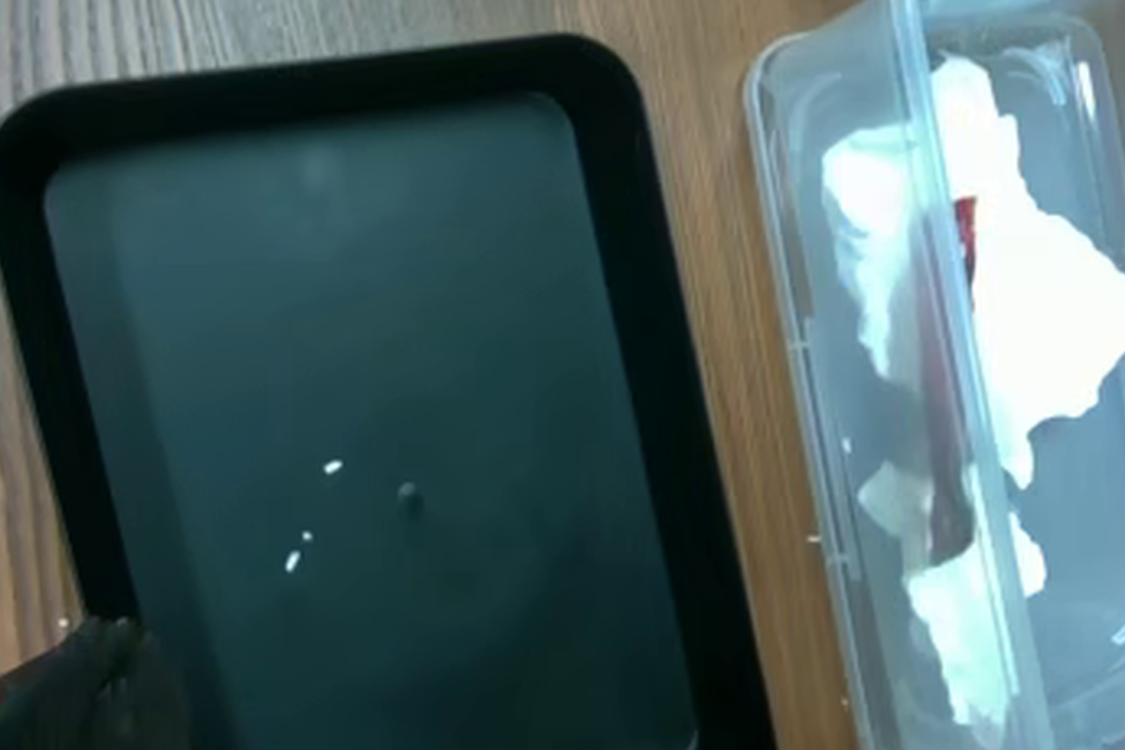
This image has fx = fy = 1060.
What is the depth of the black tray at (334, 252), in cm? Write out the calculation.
Actual span ≈ 19.8 cm
Edge pixels: (69, 544), (701, 413)
Span in pixels = √((701 − 69)² + (544 − 413)²) = 645 px
Distance from the camera = focal length × actual span ÷ span in pixels = 1060 × 19.8 ÷ 645 = 32.5 cm
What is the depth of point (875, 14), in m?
0.333
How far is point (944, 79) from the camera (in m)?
0.432
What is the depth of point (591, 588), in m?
0.372
